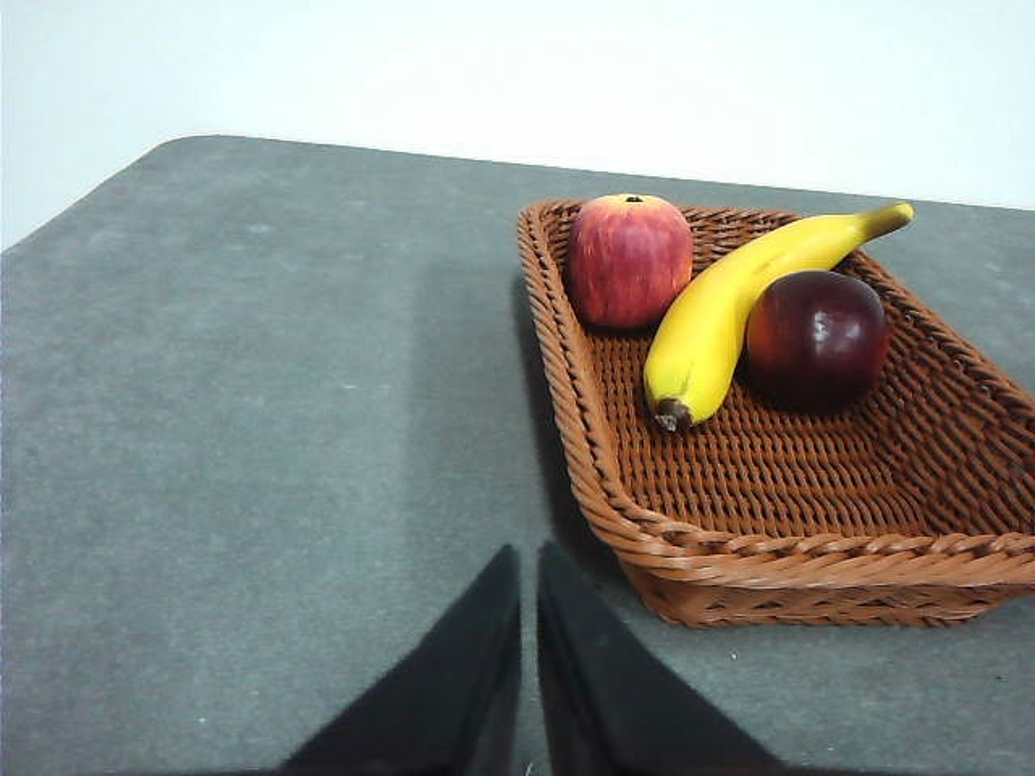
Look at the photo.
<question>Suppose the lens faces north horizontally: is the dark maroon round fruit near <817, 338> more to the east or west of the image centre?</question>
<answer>East</answer>
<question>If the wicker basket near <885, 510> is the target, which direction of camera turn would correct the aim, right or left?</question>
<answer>Right</answer>
